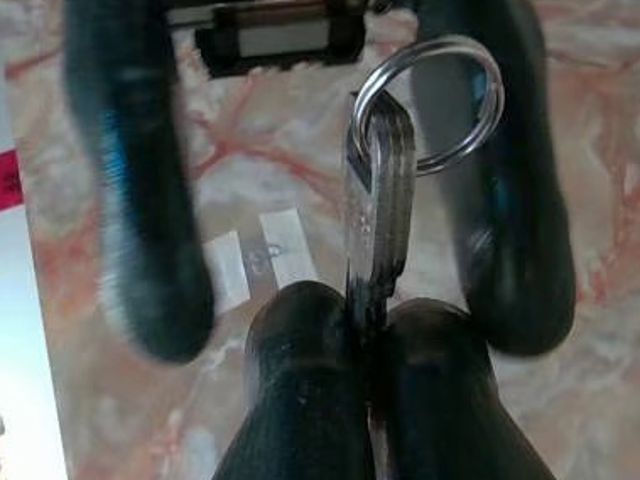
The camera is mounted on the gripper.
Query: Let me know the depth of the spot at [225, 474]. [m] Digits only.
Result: 0.067
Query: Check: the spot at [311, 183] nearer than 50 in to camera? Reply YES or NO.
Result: YES
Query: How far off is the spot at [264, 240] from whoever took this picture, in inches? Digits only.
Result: 24.3
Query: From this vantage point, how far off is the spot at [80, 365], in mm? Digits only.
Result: 606
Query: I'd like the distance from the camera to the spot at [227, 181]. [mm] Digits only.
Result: 651
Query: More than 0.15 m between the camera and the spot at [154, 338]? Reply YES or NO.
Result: NO
